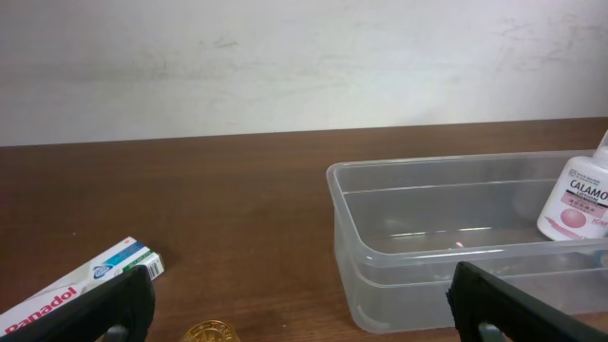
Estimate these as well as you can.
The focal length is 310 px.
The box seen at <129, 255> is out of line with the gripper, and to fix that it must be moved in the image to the right.
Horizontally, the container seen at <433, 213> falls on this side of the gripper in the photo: right
